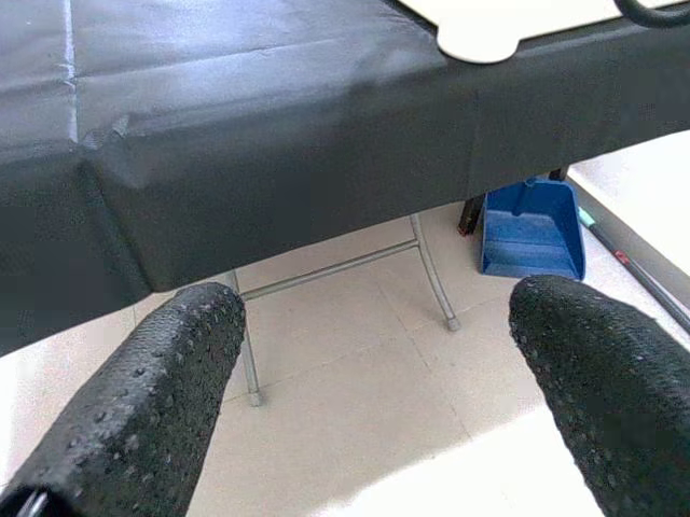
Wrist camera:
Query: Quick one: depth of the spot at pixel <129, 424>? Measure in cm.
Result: about 5.7 cm
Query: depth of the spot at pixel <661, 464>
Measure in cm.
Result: about 5.9 cm
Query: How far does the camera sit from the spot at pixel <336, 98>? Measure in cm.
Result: about 25.6 cm
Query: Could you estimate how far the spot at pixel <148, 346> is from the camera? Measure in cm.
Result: about 6.8 cm
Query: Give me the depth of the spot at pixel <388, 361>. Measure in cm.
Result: about 92.4 cm
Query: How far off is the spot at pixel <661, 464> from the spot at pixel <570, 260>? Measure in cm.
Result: about 109.8 cm
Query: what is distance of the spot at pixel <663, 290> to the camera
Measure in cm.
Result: about 103.2 cm
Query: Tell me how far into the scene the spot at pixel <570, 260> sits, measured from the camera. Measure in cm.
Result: about 103.9 cm
